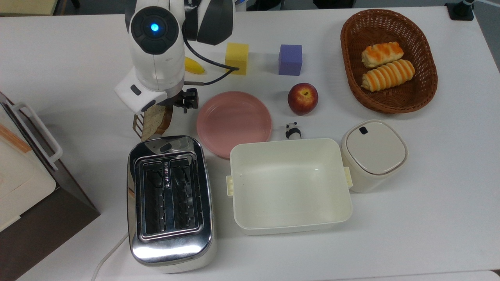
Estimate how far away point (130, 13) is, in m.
0.563
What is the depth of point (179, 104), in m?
0.776
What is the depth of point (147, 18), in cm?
51.1
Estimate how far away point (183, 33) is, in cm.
59.8
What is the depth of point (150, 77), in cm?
57.8
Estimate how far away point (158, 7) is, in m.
0.519
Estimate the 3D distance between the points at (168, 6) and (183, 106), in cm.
27.4
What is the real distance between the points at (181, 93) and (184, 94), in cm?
0.7
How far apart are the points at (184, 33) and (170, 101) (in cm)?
16.1
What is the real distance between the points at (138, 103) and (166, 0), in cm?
18.8
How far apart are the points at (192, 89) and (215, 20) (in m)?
0.207
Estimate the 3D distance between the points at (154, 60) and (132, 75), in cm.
12.9
